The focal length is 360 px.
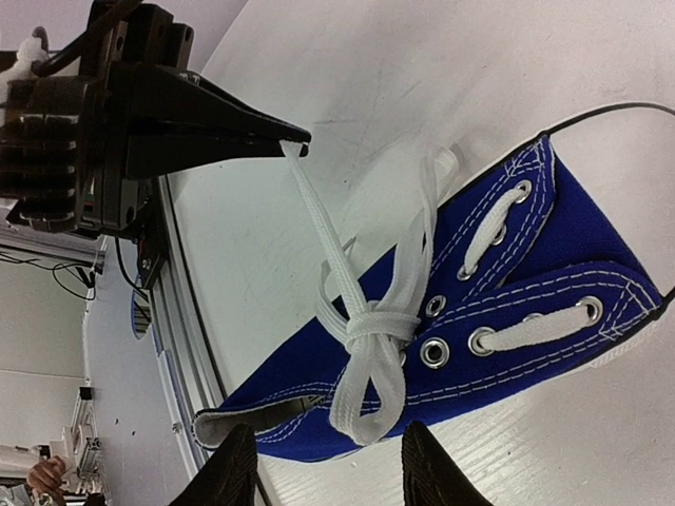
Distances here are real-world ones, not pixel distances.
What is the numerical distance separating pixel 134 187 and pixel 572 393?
0.207 metres

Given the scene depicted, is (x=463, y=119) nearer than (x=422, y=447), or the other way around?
(x=422, y=447)

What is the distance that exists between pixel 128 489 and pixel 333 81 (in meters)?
0.593

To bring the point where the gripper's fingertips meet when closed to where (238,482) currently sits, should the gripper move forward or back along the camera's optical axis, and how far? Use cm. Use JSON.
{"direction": "back", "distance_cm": 2.0}

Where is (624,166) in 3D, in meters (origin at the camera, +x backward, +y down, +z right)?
(-0.085, -0.027, 0.092)

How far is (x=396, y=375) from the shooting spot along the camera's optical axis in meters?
0.110

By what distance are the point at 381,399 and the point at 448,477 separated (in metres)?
0.045

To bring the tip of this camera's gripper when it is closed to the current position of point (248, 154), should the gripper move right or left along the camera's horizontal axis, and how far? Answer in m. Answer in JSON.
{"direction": "left", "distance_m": 0.037}

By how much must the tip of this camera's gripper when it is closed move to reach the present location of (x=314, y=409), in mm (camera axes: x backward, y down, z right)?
(-36, 8, -8)

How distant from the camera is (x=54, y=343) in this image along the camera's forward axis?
1.260 meters

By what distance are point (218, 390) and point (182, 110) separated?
0.769 feet

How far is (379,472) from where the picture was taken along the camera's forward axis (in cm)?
17.1

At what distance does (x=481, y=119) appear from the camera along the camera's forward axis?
0.168 m

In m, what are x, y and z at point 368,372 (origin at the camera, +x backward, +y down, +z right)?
(-0.111, 0.038, 0.012)

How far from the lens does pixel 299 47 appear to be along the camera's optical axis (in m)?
0.303

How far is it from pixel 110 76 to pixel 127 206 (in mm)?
56

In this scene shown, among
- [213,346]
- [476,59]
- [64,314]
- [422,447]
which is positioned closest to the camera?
[422,447]

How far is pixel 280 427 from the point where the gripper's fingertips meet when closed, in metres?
0.053

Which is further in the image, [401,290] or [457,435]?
[457,435]

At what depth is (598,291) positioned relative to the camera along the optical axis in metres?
0.084

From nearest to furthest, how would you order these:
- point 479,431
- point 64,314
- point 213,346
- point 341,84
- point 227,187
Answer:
point 479,431 < point 341,84 < point 213,346 < point 227,187 < point 64,314

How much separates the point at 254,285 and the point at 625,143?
0.252m

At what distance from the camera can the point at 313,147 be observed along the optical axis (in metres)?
0.257

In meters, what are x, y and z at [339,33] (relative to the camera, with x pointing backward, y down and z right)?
(-0.266, -0.184, 0.008)

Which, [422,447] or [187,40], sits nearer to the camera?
[422,447]

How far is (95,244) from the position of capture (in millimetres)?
637

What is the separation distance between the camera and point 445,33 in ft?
0.629
